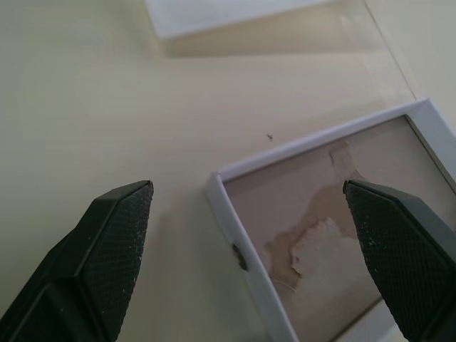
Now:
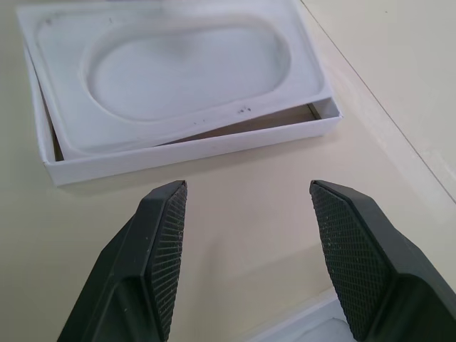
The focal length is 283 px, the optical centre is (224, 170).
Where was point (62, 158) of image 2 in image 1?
moved
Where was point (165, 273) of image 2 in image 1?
on the gripper
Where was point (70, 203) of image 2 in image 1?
hidden
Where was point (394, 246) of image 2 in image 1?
on the gripper
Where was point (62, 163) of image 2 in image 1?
moved
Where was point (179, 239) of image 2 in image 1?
on the gripper
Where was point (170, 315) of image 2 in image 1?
on the gripper
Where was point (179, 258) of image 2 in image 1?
on the gripper
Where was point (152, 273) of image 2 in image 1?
on the gripper
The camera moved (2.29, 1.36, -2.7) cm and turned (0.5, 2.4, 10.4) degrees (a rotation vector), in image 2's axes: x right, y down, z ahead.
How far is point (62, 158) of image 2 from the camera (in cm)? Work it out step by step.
Same point in image 1: it moved, so can't triangulate
Estimated depth ≈ 13.7 cm
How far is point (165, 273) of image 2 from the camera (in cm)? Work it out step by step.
Same point in image 1: it moves with the camera, so can't triangulate
Estimated depth ≈ 6.7 cm
